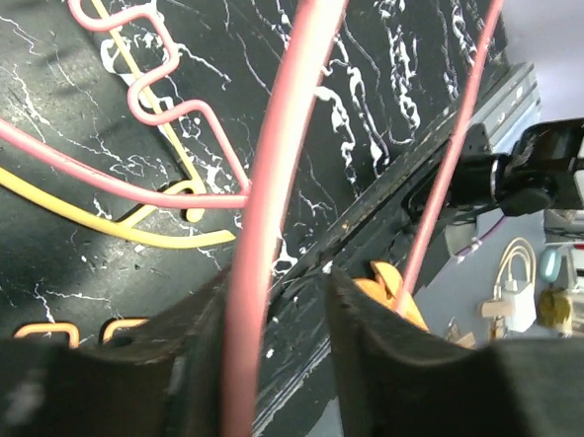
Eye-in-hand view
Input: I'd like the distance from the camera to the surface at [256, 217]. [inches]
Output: 3.5in
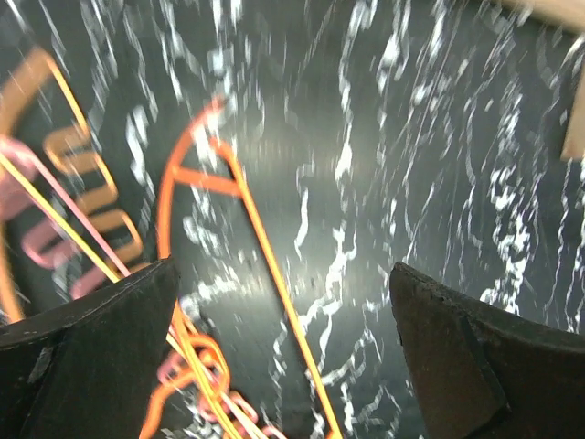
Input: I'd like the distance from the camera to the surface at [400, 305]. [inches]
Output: 5.2in
